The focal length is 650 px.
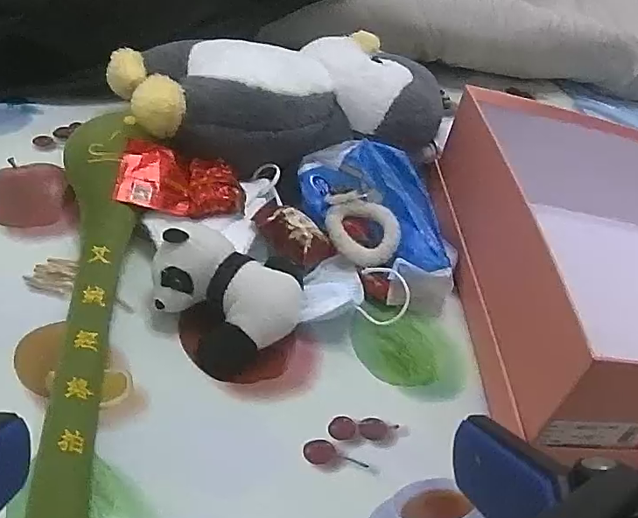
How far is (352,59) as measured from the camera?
0.602 meters

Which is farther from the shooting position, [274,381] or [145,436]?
[274,381]

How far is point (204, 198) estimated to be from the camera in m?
0.496

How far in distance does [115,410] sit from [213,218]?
0.574ft

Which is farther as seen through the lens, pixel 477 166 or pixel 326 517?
pixel 477 166

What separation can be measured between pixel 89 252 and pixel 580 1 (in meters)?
1.120

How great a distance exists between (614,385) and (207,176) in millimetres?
336

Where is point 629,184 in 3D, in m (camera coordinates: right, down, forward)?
(0.355, -0.085, 0.684)

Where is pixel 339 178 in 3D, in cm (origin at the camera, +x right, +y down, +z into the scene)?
(1.7, -6.8, 54.6)

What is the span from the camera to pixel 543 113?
2.051ft

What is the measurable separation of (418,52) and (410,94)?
241 mm

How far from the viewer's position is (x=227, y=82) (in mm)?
524

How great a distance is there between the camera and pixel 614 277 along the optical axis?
634mm

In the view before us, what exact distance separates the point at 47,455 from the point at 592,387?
1.052 feet

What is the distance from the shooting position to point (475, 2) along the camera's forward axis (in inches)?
31.81

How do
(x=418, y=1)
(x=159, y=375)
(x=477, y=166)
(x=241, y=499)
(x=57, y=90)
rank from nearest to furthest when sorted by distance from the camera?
(x=241, y=499)
(x=159, y=375)
(x=477, y=166)
(x=57, y=90)
(x=418, y=1)

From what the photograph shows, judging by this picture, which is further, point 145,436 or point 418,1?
point 418,1

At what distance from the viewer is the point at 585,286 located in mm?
611

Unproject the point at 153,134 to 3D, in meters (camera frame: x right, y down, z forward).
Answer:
(-0.131, -0.101, 0.508)

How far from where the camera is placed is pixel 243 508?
36.6 centimetres

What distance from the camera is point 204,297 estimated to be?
44.4 centimetres

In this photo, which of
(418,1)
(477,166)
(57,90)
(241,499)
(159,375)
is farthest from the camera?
(418,1)

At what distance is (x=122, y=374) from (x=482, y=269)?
290 millimetres
